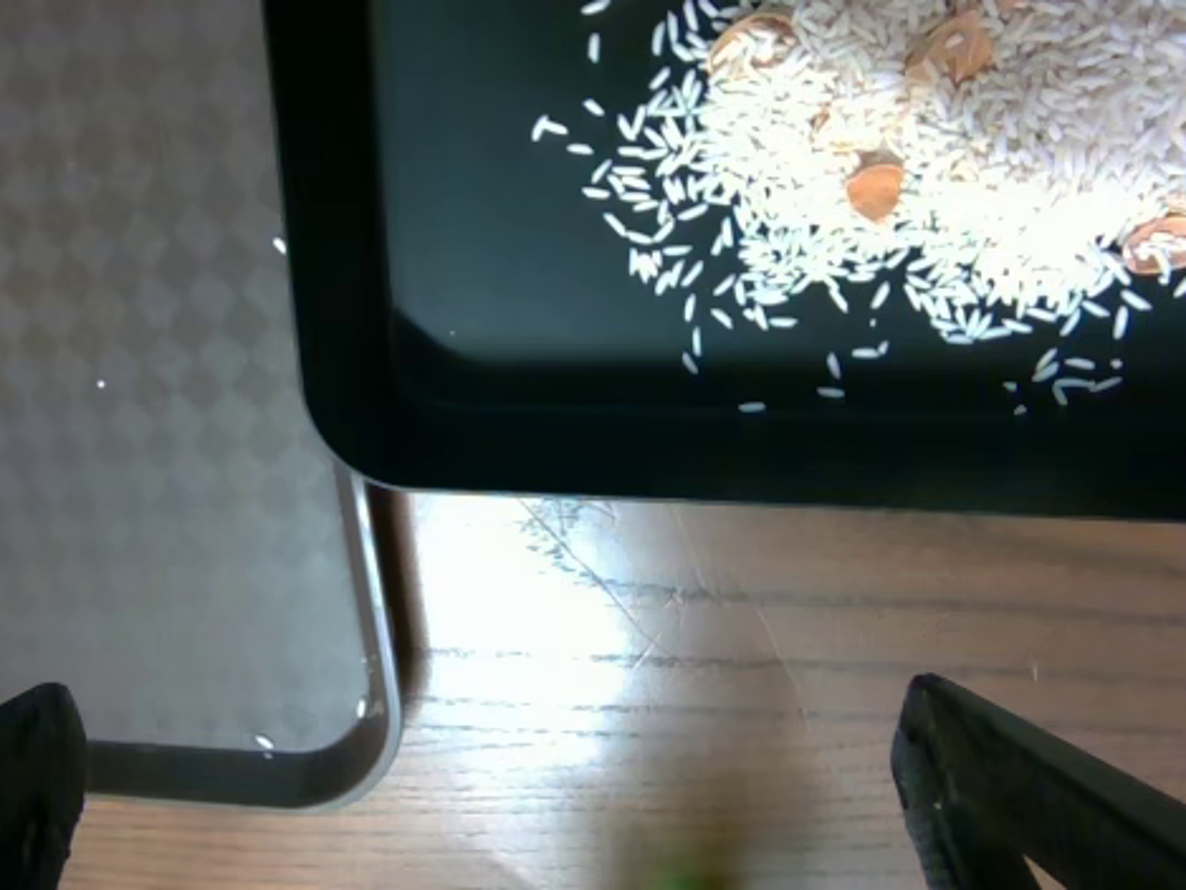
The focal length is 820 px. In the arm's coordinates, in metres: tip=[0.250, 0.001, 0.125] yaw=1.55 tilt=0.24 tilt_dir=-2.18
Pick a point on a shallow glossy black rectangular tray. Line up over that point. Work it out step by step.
Shallow glossy black rectangular tray: at (507, 380)
Going straight down, the gripper lands at: (570, 454)
Gap right in the picture ~ -0.019 m
Gap up in the picture ~ 0.015 m
Picture right, in the arm's axes = (cos(yaw), sin(yaw)) = (cos(1.55), sin(1.55)) = (0.021, 1.000)
Picture up, in the arm's axes = (-sin(yaw), cos(yaw)) = (-1.000, 0.021)
Move = gap right * picture right + gap up * picture up = -0.019 * (0.021, 1.000) + 0.015 * (-1.000, 0.021) = (-0.015, -0.019) m
Goal = tip + move = (0.250, 0.001) + (-0.015, -0.019) = (0.235, -0.018) m
Distance to move = sqrt((-0.015)**2 + (-0.019)**2) = 0.024 m
Lined up before moving (within 0.02 m)? 0.024 >= 0.02, so no
